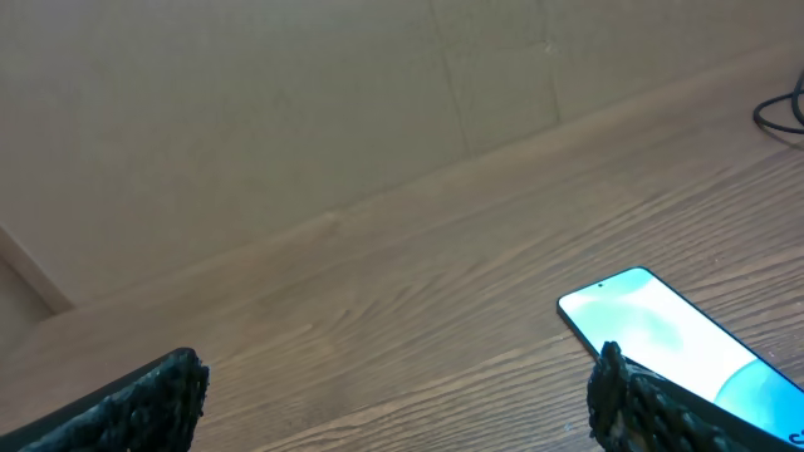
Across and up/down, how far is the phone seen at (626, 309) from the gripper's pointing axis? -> Right 0.159 m, down 0.108 m.
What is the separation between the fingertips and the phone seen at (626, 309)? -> 0.252 m.
